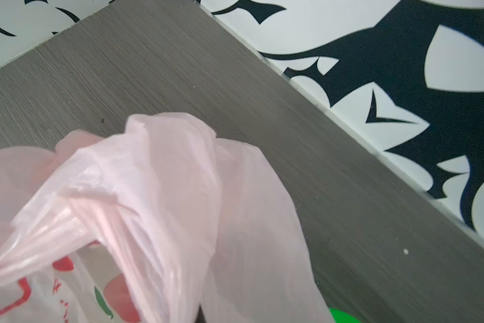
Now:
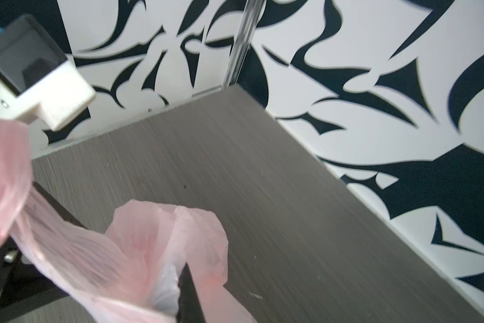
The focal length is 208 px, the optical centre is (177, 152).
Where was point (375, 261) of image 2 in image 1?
[310, 153]
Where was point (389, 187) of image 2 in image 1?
[329, 71]
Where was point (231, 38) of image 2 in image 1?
out of view
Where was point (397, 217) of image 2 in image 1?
[336, 103]
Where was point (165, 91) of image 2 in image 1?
[66, 2]
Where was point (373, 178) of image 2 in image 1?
[314, 65]
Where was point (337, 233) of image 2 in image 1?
[275, 134]
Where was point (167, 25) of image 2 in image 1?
out of view
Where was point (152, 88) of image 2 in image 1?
[43, 0]
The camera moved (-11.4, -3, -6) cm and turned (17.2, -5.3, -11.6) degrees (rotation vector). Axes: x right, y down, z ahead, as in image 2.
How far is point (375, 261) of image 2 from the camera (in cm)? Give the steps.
Same point in image 1: (310, 153)
Lens distortion: small, but non-square pixels can throw off triangulation
Depth ≈ 39.5 cm
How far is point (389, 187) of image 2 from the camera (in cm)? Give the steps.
Same point in image 1: (329, 71)
Lens distortion: small
With the camera's turn undone = (329, 71) rotated by (-17.2, 5.3, 11.6) degrees = (360, 168)
Disparity in x = 360 - 389 = -29 px
Pixels from centre = 360 - 177 = 183 px
Depth = (focal length · move right - pixels from centre · move ahead) / disparity = (208 · (-11.4) - 183 · (-6)) / (-29) = (-2371.2 - (-1098)) / (-29) = -1273.2 / (-29) = 43.9 cm
